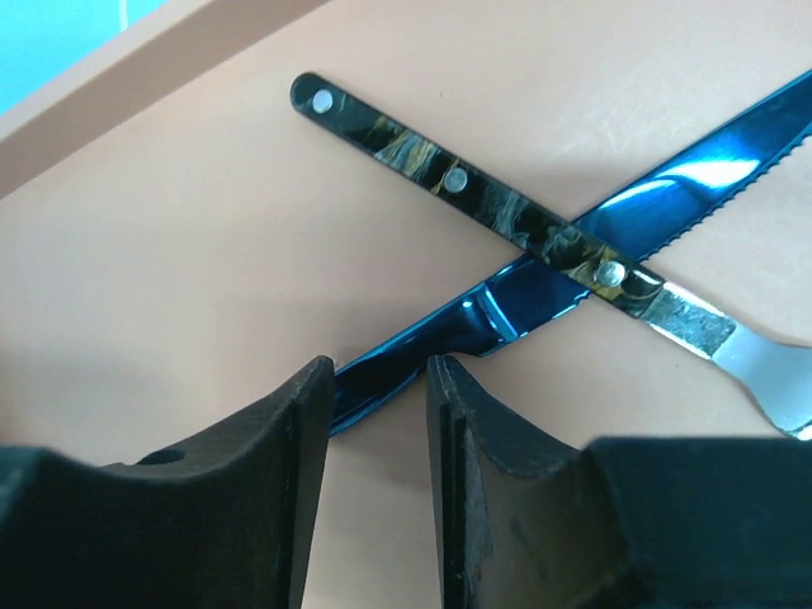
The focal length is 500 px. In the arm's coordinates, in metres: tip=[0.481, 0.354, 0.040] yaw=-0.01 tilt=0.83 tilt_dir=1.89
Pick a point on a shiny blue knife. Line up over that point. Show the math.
Shiny blue knife: pixel (643, 216)
Where the gripper would land: (382, 364)
Offset right in the image ~ 0.071 m
Offset up in the image ~ 0.043 m
Image right, in the arm's axes = (cos(yaw), sin(yaw)) = (cos(-0.01), sin(-0.01)) = (1.000, -0.010)
Image up, in the arm's axes = (-sin(yaw), cos(yaw)) = (0.010, 1.000)
Move = offset right * image right + offset up * image up = 0.071 * (1.000, -0.010) + 0.043 * (0.010, 1.000) = (0.071, 0.042) m
New position = tip + move = (0.481, 0.354) + (0.071, 0.042) = (0.552, 0.396) m
Distance to move = sqrt(0.071**2 + 0.042**2) = 0.082 m
Already lined up (within 0.02 m)? 0.082 >= 0.02, so no
